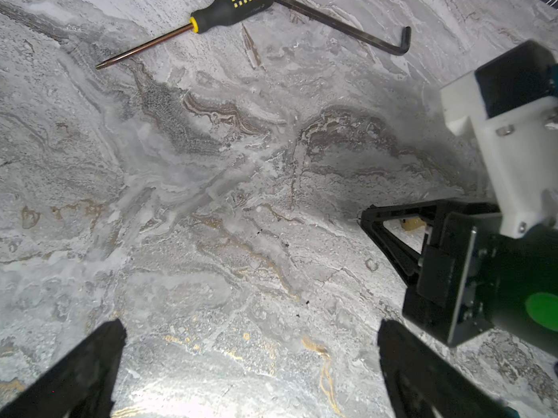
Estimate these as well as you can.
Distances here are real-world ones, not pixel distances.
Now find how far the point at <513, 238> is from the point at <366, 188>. 146 mm
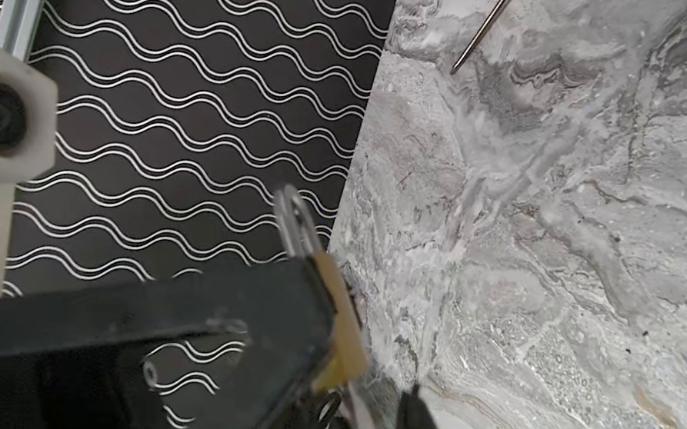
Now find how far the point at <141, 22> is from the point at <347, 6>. 257 mm
